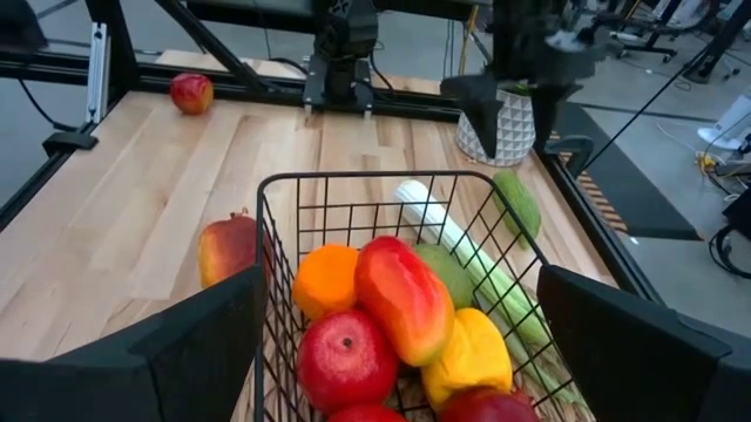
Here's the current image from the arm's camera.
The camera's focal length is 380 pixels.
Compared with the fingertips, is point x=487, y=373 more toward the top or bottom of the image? bottom
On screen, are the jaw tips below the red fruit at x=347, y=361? no
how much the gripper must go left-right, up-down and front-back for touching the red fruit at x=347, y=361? 3 cm to the left, then 14 cm down, then 12 cm forward
